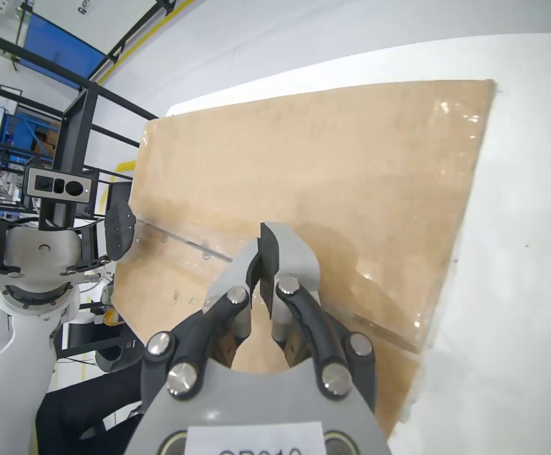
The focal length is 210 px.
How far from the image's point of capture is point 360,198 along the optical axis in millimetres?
111

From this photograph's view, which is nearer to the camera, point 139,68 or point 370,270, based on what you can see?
point 370,270

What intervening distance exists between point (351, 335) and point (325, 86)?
0.35 meters

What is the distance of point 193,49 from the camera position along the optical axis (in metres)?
1.64

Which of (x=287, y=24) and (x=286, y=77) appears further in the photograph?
(x=287, y=24)

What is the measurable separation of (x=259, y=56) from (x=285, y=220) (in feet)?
5.06

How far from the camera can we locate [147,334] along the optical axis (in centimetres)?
19.9

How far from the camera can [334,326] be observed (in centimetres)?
7.1

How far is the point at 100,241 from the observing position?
0.21 m

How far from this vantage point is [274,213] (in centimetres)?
14.0

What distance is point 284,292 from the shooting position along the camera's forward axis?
76mm

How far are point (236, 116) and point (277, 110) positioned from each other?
40 mm

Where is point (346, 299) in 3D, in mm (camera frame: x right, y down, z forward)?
(41, 38, 109)

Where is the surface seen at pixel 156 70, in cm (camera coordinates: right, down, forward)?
(-107.1, -151.1, 190.9)

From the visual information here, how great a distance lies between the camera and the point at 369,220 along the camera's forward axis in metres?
0.11

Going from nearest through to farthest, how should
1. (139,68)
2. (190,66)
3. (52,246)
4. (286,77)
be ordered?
(52,246), (286,77), (190,66), (139,68)

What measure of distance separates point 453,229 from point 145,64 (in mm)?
2946

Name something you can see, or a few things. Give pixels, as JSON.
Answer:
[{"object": "clear tape", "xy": [186, 244]}]
